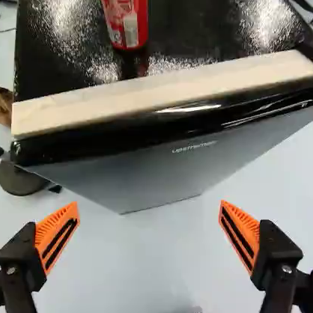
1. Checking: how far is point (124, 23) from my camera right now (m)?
~0.235 m
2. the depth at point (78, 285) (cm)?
~80.2 cm
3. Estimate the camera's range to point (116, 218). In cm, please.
~93.3 cm
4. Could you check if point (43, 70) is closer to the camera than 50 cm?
Yep
